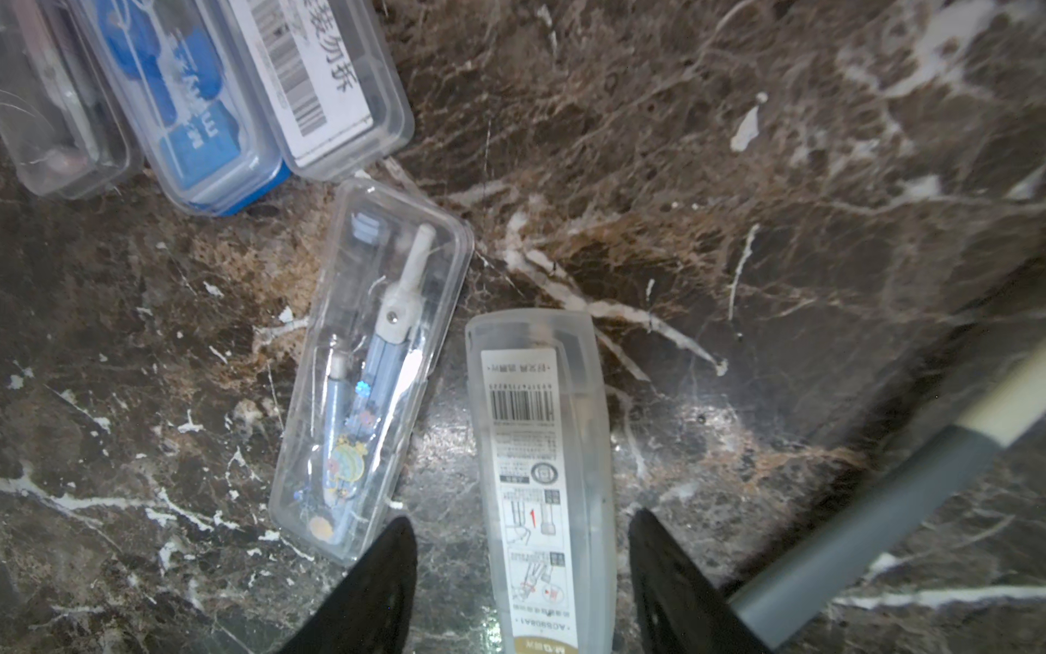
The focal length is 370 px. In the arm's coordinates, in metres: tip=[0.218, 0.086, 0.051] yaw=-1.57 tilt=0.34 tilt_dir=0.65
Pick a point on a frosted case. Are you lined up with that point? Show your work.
Frosted case: pixel (543, 425)
Going straight down, the gripper lands at: (538, 477)
Gap right in the picture ≈ 0.001 m
Gap up in the picture ≈ 0.017 m
Picture right, in the arm's axes = (cos(yaw), sin(yaw)) = (cos(-1.57), sin(-1.57)) = (0.001, -1.000)
Picture up, in the arm's axes = (-sin(yaw), cos(yaw)) = (1.000, 0.001)
Move = gap right · picture right + gap up · picture up = 0.001 · (0.001, -1.000) + 0.017 · (1.000, 0.001) = (0.017, -0.001) m
Target = tip + move = (0.218, 0.086) + (0.017, -0.001) = (0.235, 0.085) m
Distance to move = √(0.017² + (-0.001)²) = 0.017 m
Lined up (within 0.02 m)? 0.017 < 0.02, so yes
